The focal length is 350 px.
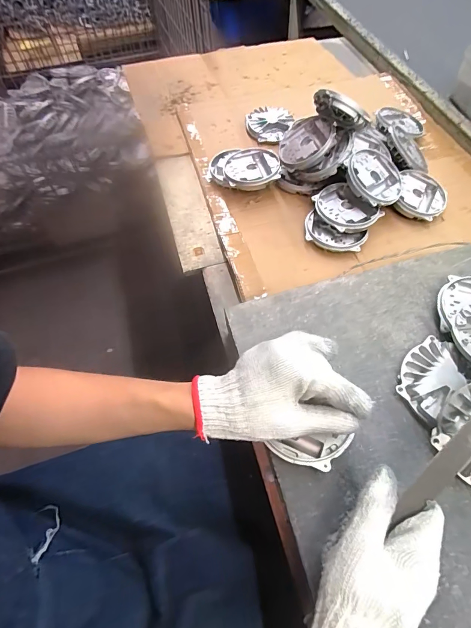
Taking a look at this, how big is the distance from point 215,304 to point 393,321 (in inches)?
10.59

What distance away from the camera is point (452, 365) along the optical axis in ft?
1.294

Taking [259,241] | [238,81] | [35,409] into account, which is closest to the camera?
[35,409]

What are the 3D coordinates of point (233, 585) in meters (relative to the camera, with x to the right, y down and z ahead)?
(-0.001, 0.328, 0.432)

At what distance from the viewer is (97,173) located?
4.424 feet

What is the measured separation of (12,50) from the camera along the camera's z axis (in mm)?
2152

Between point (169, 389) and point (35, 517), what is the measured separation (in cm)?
22.8

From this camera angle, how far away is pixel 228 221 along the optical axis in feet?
2.134

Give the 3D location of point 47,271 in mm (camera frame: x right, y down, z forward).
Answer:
(-772, -178, 1503)

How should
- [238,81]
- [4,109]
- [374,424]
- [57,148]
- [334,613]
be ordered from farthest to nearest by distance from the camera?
[4,109], [57,148], [238,81], [374,424], [334,613]

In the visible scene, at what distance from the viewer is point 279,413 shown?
12.40 inches

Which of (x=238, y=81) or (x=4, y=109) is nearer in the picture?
(x=238, y=81)

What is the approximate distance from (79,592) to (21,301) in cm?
140.3

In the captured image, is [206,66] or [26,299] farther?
[26,299]

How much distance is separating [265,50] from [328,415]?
3.581 ft

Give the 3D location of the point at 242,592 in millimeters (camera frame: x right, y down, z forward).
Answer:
(10, 336, 432)

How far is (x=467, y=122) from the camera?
763 mm

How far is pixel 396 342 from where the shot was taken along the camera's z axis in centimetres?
43.8

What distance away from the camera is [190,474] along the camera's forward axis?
1.661 feet

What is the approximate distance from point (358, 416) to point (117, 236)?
1378mm

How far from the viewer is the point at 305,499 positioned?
1.161 feet

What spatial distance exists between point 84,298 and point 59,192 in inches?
17.27

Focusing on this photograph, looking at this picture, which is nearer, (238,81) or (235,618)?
(235,618)
